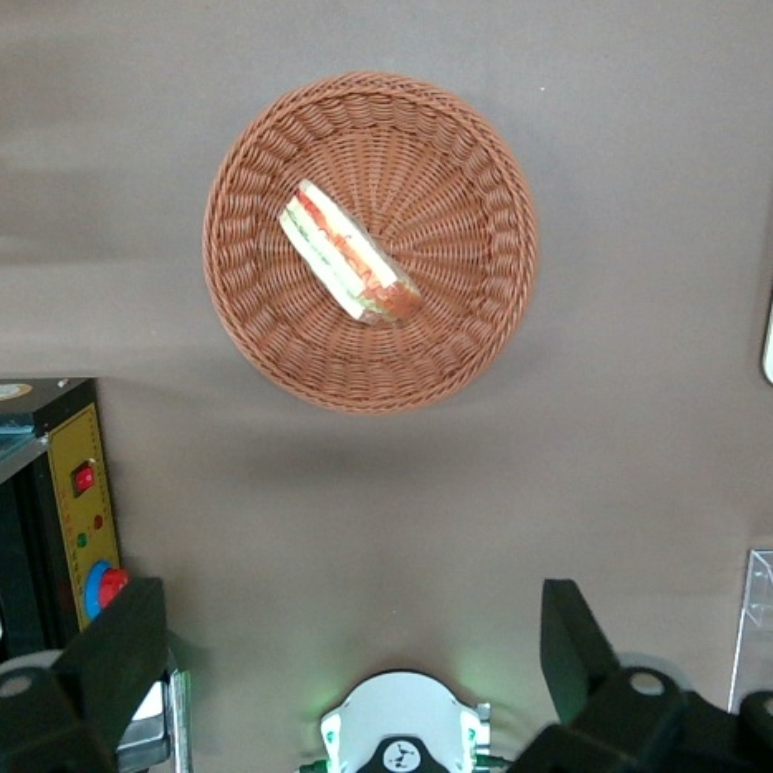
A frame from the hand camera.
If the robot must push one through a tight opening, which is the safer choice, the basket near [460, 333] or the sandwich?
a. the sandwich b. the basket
a
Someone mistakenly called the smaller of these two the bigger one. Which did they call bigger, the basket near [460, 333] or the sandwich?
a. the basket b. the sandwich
b
